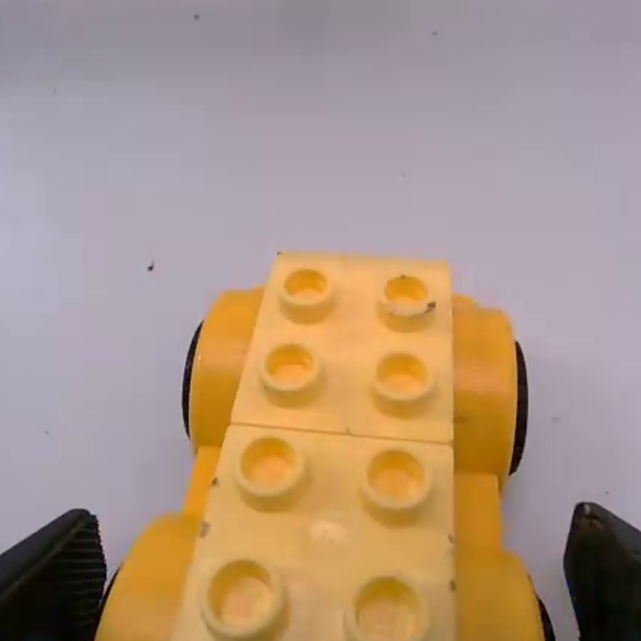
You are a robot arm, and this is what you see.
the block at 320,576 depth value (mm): 62
